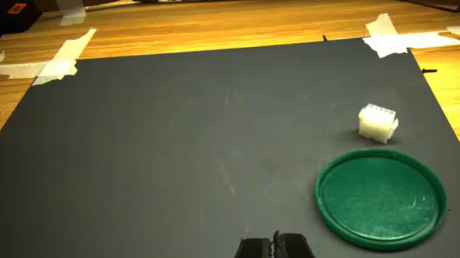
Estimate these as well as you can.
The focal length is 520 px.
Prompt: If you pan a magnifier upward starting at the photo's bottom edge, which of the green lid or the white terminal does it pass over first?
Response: the green lid

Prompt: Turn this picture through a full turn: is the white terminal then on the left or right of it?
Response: right

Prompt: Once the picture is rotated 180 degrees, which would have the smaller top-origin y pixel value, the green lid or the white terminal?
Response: the green lid

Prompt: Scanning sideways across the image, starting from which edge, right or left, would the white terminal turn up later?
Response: left

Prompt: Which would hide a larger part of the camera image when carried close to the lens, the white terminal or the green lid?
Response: the green lid

